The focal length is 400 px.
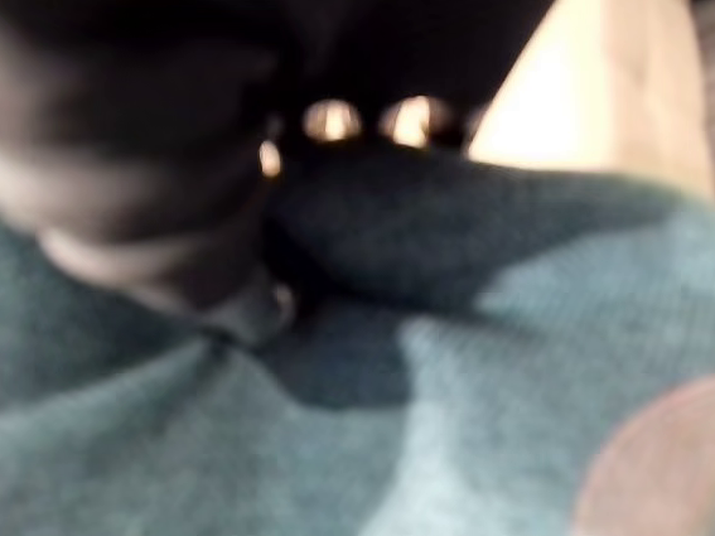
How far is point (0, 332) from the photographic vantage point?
7.1 cm

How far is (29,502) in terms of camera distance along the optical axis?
6.9 cm

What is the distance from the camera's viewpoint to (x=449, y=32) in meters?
0.078

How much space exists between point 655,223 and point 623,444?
1.97 inches

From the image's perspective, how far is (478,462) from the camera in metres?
0.077

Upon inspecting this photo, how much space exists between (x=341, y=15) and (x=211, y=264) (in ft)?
0.143

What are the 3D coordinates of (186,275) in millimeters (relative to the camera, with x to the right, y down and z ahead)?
(-29, 1, 66)

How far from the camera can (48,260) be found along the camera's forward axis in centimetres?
7.5

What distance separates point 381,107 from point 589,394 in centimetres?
7.5

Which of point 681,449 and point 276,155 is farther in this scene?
point 276,155

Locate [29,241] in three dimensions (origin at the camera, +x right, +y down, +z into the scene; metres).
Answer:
(-0.062, -0.005, 0.073)

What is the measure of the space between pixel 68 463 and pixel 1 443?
0.012 meters

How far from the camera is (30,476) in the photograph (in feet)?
0.230

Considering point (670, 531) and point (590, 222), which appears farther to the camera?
point (590, 222)

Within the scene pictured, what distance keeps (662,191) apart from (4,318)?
5.55 inches

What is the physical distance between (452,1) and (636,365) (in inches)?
3.06

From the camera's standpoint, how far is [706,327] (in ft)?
0.280

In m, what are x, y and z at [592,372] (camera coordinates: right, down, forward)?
(0.048, 0.022, 0.083)

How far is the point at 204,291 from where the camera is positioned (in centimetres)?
7.2

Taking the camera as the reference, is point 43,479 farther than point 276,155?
No

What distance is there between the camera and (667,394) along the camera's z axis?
0.079 meters
